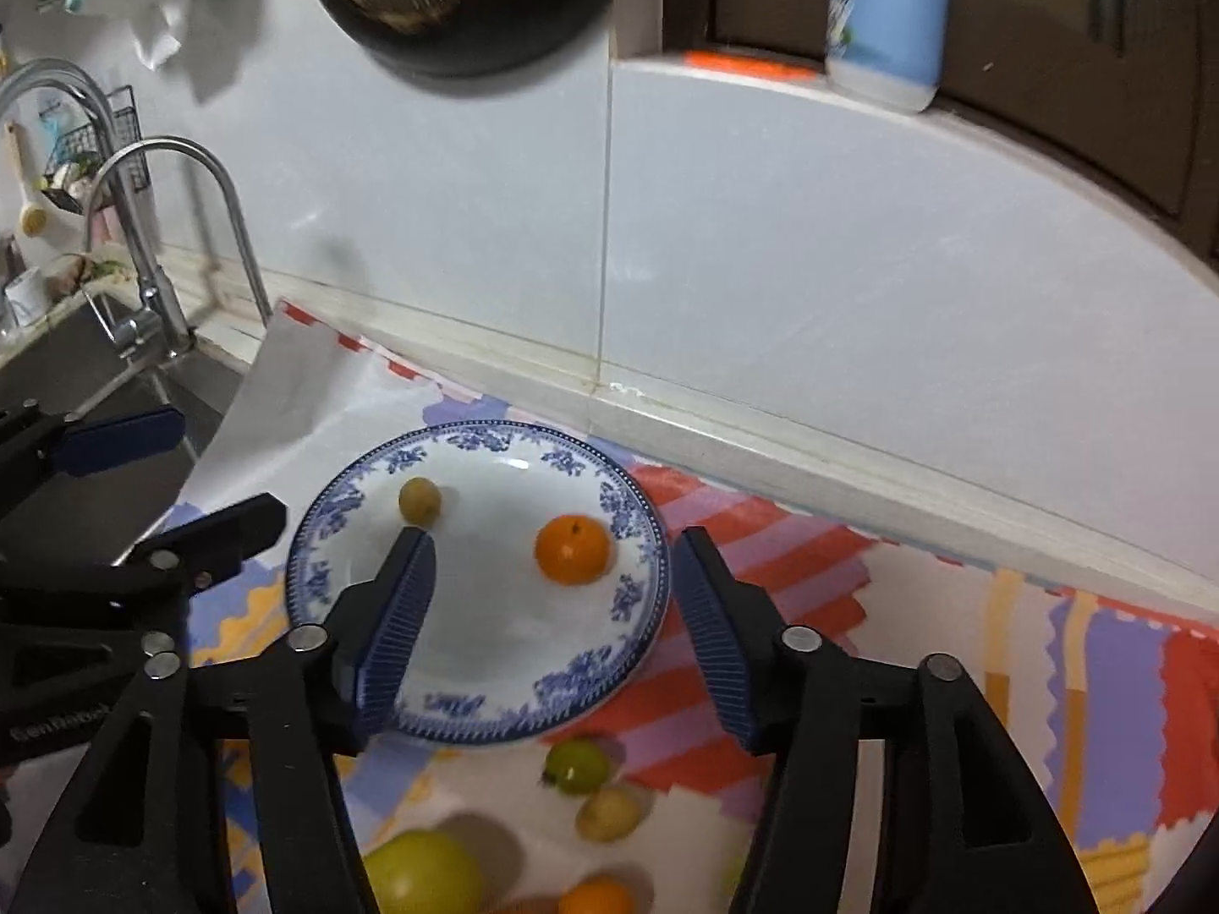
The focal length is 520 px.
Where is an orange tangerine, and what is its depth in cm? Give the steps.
Pixel: (573, 549)
Edges: (535, 550), (613, 550)
Size in pixels = 613 - 535 = 78 px
Physical size ~ 4.2 cm
Distance from the camera = focal length * physical size / size in pixels = 520 * 4.2 / 78 = 28.0 cm
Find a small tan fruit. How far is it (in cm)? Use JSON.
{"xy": [420, 498], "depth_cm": 29.7}
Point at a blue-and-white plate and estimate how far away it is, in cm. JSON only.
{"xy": [630, 660], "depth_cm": 22.9}
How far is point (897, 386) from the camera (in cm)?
24.2
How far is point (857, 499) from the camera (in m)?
0.277
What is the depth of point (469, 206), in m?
0.314
